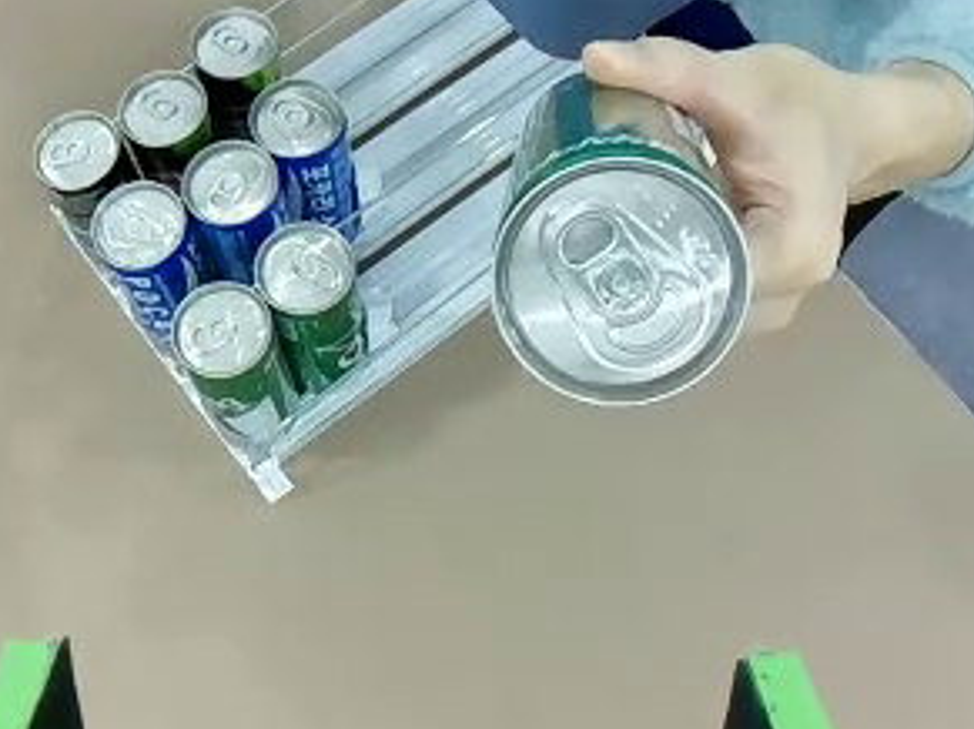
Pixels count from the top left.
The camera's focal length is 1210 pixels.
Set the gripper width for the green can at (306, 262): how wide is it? 0.044 m.
